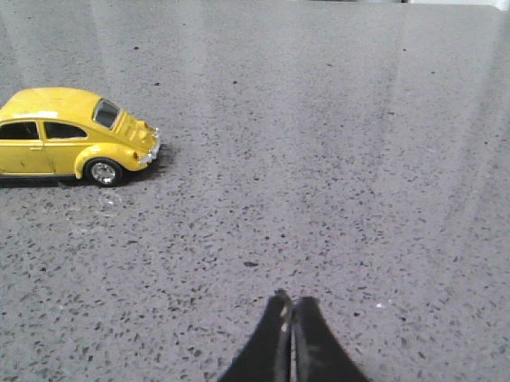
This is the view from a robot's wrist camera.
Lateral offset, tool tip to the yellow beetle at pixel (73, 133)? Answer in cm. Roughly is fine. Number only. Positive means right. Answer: -11
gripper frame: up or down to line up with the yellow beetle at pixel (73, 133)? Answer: up
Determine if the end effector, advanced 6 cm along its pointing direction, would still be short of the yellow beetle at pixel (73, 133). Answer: yes
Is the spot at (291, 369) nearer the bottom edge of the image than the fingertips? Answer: yes
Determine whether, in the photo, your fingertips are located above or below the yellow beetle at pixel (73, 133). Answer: below
